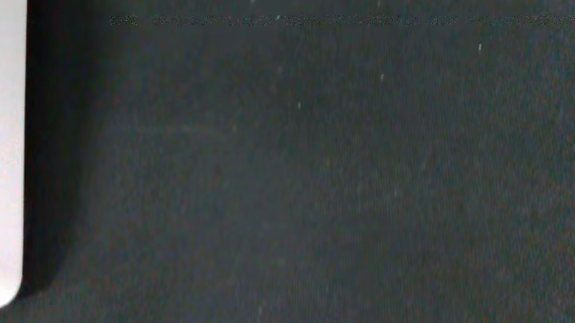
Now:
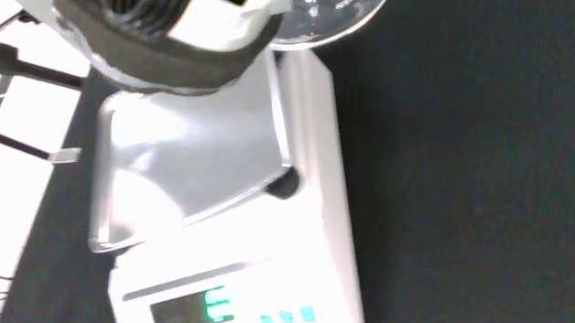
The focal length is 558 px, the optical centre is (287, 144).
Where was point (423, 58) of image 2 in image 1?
out of view
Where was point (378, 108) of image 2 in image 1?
out of view
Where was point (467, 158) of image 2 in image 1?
out of view
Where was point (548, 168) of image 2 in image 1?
out of view
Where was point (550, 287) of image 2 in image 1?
[388, 113]
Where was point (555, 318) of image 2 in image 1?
[400, 173]
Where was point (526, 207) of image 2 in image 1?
out of view
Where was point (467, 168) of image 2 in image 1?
out of view
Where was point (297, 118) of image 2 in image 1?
out of view
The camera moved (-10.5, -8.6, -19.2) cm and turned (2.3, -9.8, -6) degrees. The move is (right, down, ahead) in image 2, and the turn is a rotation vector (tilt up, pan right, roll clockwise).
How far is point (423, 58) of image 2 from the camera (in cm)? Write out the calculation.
Same point in image 1: out of view, so can't triangulate
Depth by eye ~ 46.8 cm
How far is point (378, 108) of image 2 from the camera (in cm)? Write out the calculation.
Same point in image 1: out of view, so can't triangulate
Depth by eye ~ 46.8 cm
